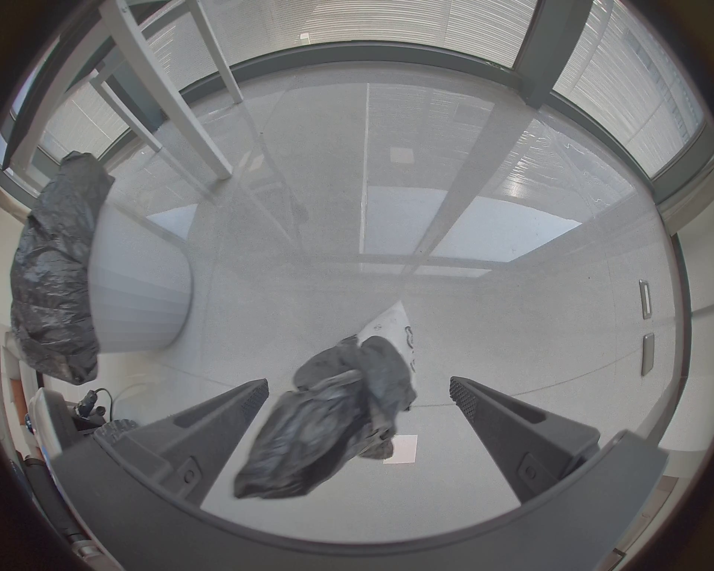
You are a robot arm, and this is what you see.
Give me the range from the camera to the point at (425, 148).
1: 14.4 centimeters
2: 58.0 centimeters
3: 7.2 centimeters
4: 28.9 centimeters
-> 4: 28.9 centimeters
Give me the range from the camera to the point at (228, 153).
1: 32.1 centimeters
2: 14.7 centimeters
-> 1: 32.1 centimeters
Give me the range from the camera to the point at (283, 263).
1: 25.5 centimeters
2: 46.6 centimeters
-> 1: 25.5 centimeters
